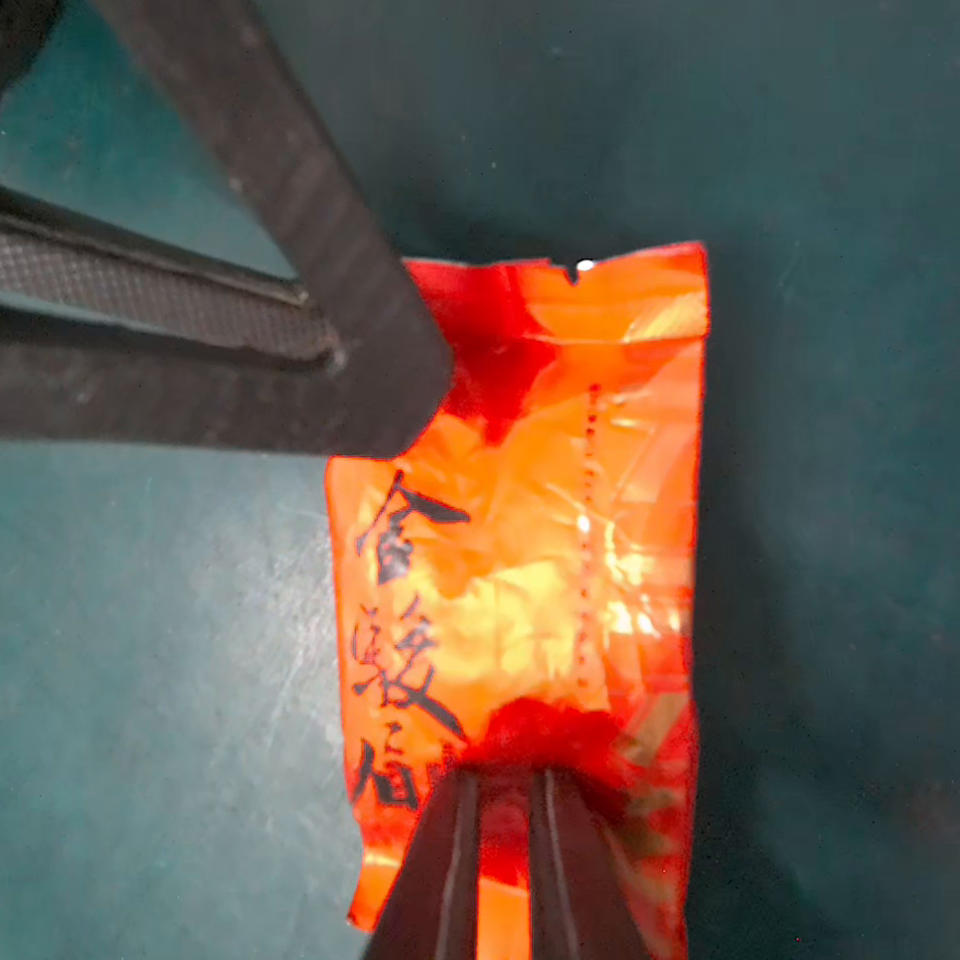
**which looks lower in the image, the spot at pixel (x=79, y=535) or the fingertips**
the fingertips

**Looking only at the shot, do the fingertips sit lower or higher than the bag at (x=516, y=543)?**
lower

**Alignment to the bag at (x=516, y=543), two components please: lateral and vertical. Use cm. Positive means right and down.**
(0.4, -3.5)

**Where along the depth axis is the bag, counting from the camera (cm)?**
9.2

